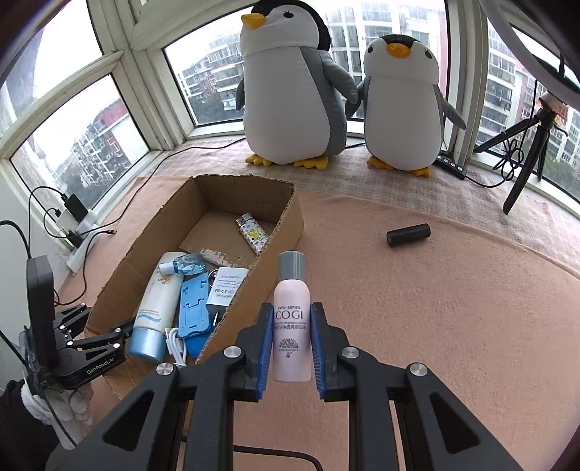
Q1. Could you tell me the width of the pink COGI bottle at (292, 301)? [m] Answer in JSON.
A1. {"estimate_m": 0.018}

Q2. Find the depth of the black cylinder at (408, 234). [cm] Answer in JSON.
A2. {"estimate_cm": 21.9}

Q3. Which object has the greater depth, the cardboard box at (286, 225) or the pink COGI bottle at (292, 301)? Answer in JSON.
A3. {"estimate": "cardboard box"}

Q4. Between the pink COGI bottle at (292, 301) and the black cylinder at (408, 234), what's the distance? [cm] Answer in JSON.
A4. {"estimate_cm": 17.3}

